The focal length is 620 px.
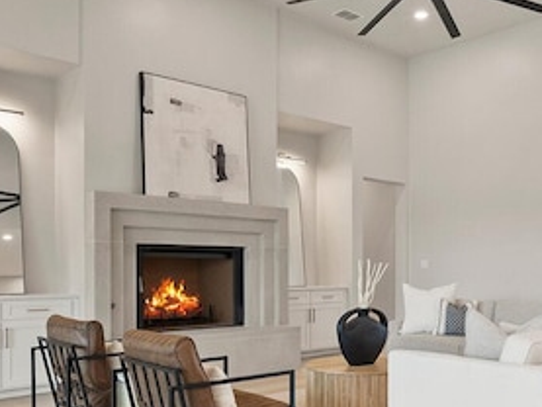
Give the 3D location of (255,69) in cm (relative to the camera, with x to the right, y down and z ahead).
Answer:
(-14, -142, 696)

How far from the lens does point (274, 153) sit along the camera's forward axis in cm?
698

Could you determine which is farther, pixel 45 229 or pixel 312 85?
pixel 312 85

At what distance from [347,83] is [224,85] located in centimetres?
189

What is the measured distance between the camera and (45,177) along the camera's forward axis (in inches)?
246

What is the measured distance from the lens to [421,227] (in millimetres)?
8167

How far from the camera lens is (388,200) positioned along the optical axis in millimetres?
8613

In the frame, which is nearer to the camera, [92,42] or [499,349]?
[499,349]

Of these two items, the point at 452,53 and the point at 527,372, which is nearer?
the point at 527,372

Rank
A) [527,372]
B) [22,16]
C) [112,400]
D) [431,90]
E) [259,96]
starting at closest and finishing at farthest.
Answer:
[527,372] < [112,400] < [22,16] < [259,96] < [431,90]

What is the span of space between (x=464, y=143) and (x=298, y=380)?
12.4 ft

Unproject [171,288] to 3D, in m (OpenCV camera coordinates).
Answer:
(-1.02, 0.90, 6.56)

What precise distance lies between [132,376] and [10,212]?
357 centimetres

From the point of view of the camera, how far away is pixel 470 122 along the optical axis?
25.2 ft

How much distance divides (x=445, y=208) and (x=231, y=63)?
10.6 feet

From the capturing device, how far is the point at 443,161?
7.96 m

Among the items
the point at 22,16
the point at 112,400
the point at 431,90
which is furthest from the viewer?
the point at 431,90

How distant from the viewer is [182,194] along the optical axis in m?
6.21

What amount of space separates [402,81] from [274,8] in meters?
2.24

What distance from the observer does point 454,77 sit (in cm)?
793

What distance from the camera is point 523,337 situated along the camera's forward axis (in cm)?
260

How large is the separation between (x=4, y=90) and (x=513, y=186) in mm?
5401

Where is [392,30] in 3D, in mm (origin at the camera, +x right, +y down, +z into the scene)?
(1493, -2066, 7658)
